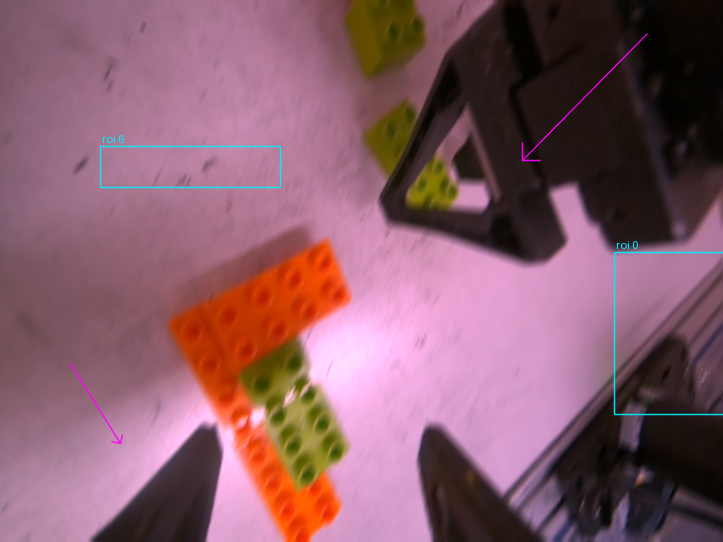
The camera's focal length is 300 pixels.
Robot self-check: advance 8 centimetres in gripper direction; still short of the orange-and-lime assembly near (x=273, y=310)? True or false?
false
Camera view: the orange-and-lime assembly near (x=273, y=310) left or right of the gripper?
left
